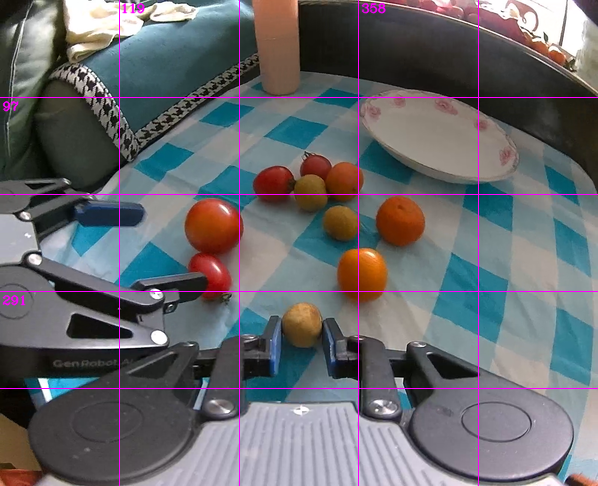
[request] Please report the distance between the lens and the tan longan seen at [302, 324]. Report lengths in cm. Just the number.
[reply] 13.2
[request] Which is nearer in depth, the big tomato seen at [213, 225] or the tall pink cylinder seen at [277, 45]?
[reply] big tomato
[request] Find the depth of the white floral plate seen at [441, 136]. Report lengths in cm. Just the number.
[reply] 26.6
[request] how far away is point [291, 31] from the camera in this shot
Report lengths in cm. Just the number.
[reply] 26.9
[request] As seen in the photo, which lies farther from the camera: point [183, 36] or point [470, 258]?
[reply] point [183, 36]
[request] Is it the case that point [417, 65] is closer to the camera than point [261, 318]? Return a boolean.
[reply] false
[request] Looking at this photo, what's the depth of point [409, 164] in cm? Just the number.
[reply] 21.7
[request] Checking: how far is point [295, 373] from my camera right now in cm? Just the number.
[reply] 15.4
